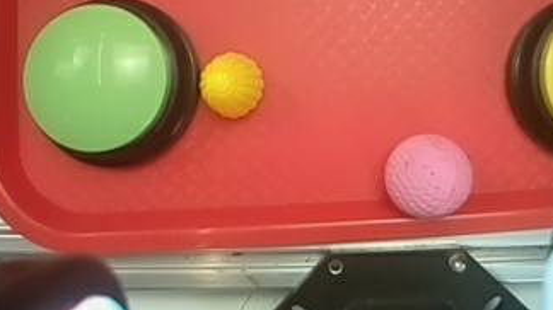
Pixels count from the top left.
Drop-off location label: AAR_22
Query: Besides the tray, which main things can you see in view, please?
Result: Green dome, yellow ridged object, pink ball, black bracket
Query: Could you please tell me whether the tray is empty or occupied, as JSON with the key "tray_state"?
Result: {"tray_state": "occupied"}
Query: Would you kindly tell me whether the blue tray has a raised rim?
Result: The tray is actually red rather than blue, and it does have a raised rim.
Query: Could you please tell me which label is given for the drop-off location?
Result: The drop-off location label is AAR_22.
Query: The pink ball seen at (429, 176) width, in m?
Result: 0.042 metres
